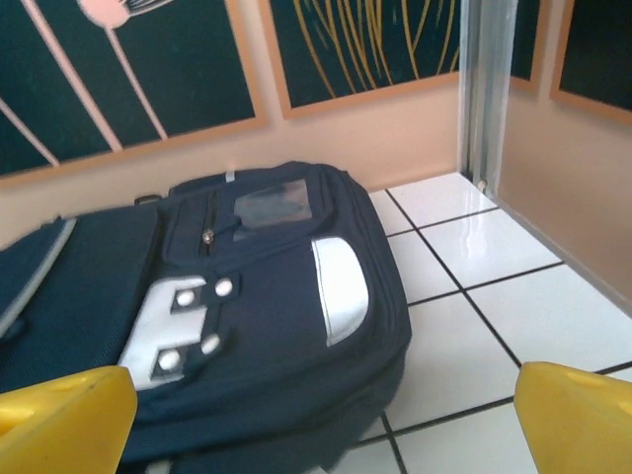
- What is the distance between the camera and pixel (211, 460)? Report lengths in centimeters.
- Approx. 19.7 centimeters
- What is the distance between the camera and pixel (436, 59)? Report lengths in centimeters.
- Approx. 45.4 centimeters
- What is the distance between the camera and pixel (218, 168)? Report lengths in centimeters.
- Approx. 47.4 centimeters
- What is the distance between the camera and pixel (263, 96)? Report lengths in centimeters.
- Approx. 44.2 centimeters
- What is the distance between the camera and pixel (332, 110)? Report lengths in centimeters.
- Approx. 46.3 centimeters
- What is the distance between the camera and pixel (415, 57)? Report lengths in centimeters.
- Approx. 44.9 centimeters
